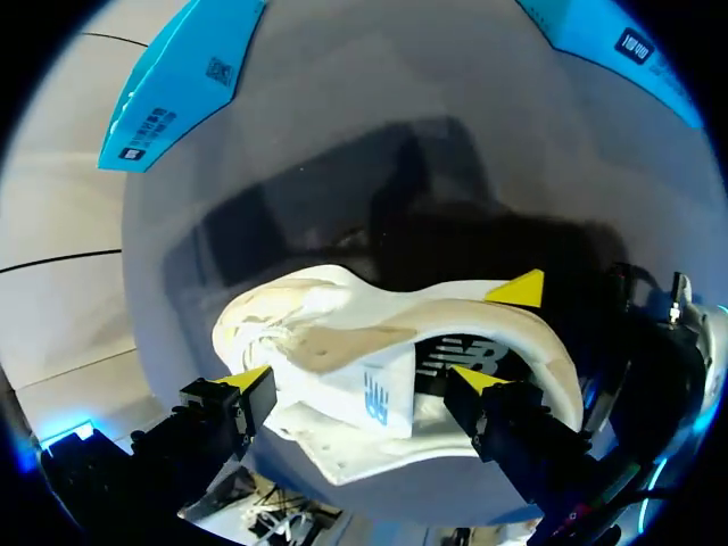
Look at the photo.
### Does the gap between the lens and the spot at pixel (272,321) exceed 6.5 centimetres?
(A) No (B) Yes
(B) Yes

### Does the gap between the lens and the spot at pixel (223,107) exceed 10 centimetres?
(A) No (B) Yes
(B) Yes

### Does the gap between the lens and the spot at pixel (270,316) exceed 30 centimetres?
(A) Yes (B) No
(B) No

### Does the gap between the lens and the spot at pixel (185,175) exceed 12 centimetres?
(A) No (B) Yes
(B) Yes

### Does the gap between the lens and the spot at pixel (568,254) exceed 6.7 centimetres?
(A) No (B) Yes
(B) Yes

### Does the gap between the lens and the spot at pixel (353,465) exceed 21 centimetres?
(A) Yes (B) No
(B) No

